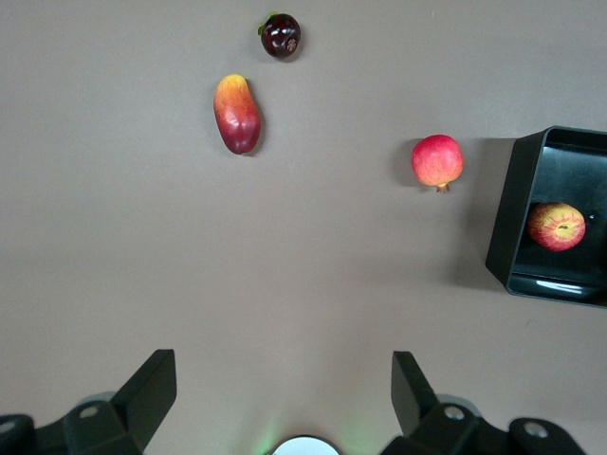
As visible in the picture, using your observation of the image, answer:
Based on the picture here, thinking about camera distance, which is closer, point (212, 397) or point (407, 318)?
point (407, 318)

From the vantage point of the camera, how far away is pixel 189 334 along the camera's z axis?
69.7 cm

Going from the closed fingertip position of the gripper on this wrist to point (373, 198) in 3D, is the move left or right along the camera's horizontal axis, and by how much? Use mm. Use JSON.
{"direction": "right", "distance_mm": 123}

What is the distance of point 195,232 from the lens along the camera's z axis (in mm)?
658

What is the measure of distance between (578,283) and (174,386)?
702 mm

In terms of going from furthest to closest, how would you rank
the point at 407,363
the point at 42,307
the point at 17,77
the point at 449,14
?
the point at 42,307, the point at 17,77, the point at 449,14, the point at 407,363

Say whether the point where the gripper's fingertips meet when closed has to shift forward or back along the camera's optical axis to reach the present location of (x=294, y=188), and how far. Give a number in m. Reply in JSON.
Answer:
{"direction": "forward", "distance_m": 0.465}

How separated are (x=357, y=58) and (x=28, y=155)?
59.7cm

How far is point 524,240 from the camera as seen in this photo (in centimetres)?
61.7

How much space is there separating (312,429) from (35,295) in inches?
23.57

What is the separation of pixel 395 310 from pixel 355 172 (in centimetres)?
25.7

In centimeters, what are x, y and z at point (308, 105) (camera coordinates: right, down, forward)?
(0.4, -20.6, 60.0)

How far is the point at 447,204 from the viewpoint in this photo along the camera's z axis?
0.617 meters

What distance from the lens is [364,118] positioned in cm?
59.7

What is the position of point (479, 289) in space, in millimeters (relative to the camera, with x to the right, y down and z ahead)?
(302, 101, 640)

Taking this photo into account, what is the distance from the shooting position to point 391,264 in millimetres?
643

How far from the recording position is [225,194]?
2.100 feet

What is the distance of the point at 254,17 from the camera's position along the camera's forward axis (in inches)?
22.83

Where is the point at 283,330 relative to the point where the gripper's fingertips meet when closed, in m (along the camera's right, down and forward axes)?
(-0.033, 0.121, 0.517)

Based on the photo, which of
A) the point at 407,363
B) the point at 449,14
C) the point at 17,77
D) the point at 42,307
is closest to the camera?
the point at 407,363

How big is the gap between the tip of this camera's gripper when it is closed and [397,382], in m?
0.051

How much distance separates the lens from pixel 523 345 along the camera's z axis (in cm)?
65.2

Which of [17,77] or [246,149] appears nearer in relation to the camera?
[246,149]

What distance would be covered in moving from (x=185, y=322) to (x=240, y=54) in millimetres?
486

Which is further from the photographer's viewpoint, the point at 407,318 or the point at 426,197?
the point at 407,318

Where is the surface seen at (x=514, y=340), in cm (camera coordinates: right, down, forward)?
(37.2, 19.5, 65.2)

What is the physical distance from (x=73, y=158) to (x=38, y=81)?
0.138m
